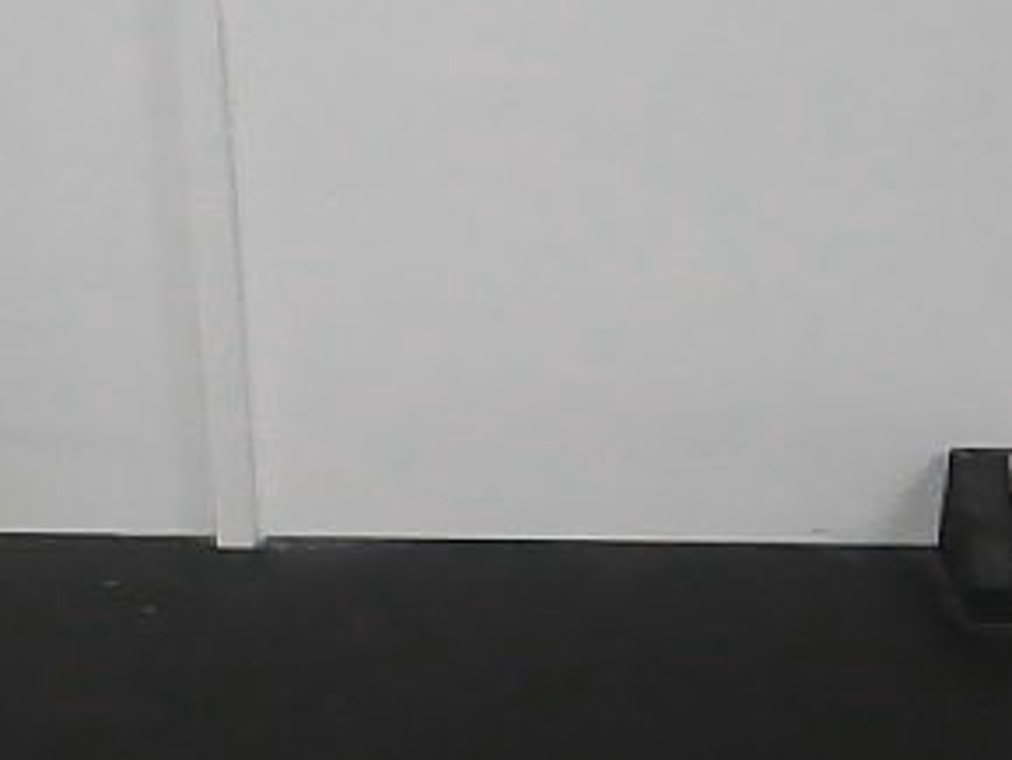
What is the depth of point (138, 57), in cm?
95.1
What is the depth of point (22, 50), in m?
0.96
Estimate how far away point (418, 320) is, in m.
1.01
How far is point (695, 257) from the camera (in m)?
0.99
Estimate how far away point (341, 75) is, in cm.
95.6
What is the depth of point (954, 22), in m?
0.93
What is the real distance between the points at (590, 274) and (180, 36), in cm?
26.5
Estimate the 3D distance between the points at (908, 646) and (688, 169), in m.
0.29
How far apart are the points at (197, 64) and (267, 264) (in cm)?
12.4
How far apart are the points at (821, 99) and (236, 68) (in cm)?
32.3
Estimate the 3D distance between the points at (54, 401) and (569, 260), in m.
0.32
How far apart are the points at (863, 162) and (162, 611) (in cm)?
47.7
